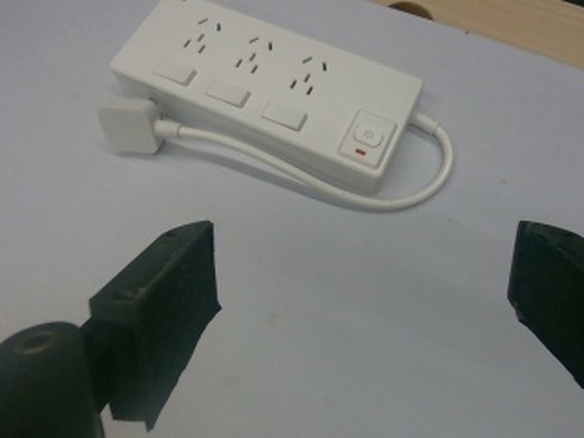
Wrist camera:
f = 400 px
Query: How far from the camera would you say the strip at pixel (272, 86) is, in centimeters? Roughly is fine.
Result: 28 cm
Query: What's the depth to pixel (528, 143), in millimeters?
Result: 274 mm
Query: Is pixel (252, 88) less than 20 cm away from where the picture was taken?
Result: No
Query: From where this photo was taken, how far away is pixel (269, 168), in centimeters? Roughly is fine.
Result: 28 cm
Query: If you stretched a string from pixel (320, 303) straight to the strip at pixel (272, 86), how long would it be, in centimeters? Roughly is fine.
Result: 15 cm
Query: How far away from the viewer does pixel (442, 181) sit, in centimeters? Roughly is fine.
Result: 26 cm
